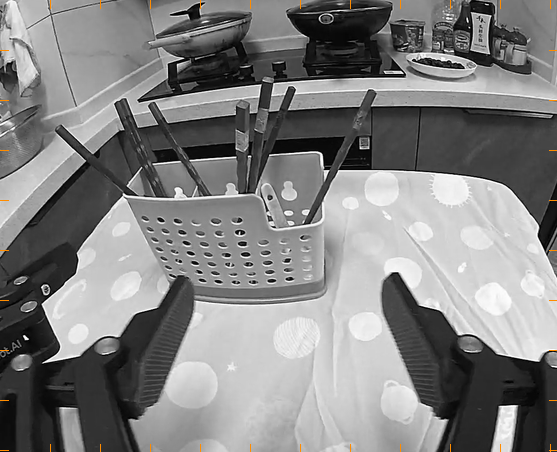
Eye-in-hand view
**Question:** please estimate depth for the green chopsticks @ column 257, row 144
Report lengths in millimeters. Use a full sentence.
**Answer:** The green chopsticks @ column 257, row 144 has a depth from the camera of 221 millimeters.

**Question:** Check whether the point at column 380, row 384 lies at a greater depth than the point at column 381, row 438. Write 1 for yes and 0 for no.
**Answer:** 1

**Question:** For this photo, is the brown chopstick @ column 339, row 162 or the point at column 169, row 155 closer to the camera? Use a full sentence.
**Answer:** In the comparison between the brown chopstick @ column 339, row 162 and the point at column 169, row 155, the closer to the camera is the brown chopstick @ column 339, row 162.

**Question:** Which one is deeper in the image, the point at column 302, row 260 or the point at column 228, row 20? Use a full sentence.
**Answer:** Of the pair the point at column 228, row 20 and the point at column 302, row 260, the one farther out is the point at column 228, row 20.

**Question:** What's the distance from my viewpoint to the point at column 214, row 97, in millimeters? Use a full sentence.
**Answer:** Measured from the camera, the point at column 214, row 97 is 762 millimeters away.

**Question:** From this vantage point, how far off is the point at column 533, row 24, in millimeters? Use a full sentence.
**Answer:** Measured from the camera, the point at column 533, row 24 is 658 millimeters away.

